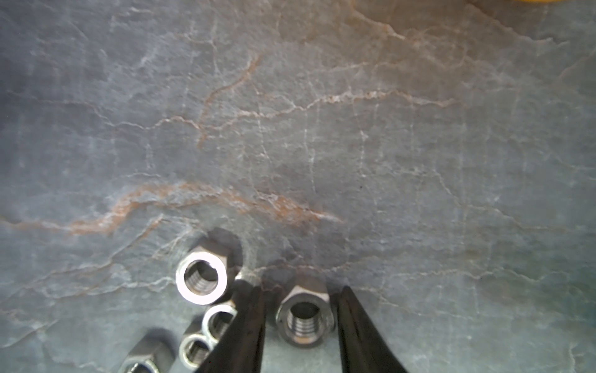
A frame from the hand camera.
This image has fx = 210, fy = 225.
the hex nut at (205, 271) horizontal side vs hand: Left.
